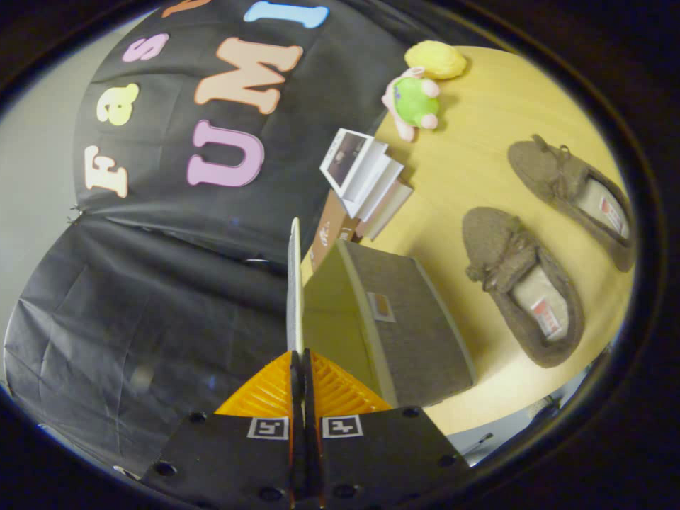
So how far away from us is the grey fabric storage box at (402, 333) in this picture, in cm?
Depth: 21.2 centimetres.
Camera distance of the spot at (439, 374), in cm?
The camera is 18.3 centimetres from the spot at (439, 374).
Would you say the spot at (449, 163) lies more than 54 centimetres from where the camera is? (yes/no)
No.
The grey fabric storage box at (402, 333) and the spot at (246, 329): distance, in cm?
They're about 68.6 centimetres apart.
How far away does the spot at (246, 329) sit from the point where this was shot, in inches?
Close to 28.9 inches.
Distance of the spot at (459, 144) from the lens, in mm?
Estimated at 353 millimetres.
